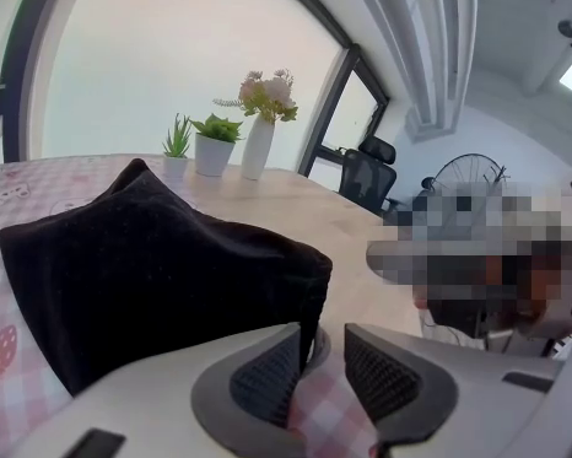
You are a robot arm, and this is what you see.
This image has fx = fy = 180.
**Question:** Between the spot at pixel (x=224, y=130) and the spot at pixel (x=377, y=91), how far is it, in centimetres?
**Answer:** 188.7 cm

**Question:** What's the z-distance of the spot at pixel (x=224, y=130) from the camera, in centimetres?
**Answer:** 42.9 cm

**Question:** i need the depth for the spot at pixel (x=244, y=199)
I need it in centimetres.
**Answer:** 42.5 cm

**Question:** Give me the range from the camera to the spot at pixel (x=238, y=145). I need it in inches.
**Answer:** 42.8 in

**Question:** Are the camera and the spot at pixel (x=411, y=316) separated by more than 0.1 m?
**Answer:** Yes

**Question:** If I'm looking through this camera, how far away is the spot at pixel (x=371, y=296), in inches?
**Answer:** 9.8 in

